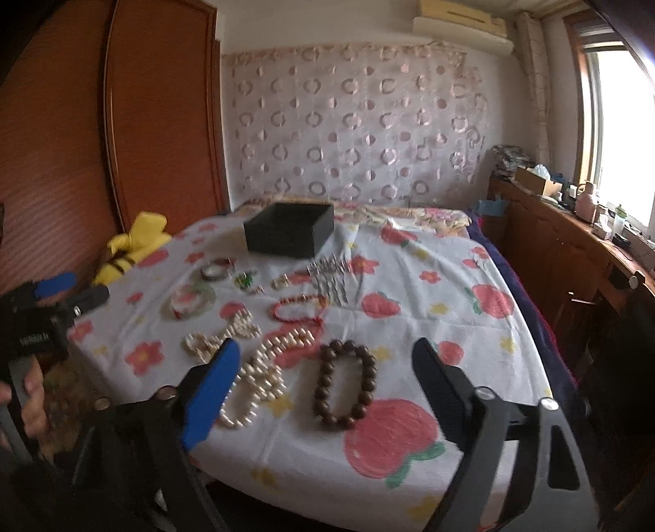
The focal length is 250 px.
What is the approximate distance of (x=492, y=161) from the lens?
1709 mm

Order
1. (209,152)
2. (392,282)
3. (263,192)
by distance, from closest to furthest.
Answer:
(392,282) → (209,152) → (263,192)

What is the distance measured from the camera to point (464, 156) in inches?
68.68

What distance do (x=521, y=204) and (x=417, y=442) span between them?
187.9 centimetres

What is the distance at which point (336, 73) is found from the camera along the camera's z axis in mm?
1590

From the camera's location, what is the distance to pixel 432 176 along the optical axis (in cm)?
192.3

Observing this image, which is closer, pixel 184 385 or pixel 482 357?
pixel 184 385

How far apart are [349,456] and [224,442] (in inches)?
3.92

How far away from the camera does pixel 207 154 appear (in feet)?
3.890

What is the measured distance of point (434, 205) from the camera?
2056 millimetres

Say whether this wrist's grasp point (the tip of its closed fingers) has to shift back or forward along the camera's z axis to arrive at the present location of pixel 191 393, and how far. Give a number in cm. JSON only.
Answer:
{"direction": "back", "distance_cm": 6.1}

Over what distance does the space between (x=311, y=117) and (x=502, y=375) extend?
7.281ft

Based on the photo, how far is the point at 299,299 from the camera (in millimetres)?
316

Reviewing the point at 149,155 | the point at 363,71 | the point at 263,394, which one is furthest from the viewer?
the point at 363,71

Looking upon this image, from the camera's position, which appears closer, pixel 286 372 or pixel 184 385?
pixel 184 385

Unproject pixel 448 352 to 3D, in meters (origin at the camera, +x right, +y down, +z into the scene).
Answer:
(0.128, 0.081, 0.235)

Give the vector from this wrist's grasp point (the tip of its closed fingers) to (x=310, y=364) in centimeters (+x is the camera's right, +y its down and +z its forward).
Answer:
(-1.6, 4.9, 10.3)

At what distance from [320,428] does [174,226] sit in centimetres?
117.8

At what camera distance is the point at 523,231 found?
132.6 centimetres

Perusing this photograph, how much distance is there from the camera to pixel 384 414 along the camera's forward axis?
0.185 meters

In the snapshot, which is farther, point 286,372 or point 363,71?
point 363,71

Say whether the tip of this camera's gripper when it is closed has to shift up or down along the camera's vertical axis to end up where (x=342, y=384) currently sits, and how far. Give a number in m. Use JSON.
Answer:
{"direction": "down", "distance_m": 0.061}

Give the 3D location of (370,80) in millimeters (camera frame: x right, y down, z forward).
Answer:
(363, -1607, 1578)

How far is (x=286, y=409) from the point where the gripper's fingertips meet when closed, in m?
0.104

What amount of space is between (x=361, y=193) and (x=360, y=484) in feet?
7.299

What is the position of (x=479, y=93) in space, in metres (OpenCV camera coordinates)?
(1.298, -1.550, 1.407)

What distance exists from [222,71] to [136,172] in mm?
1787
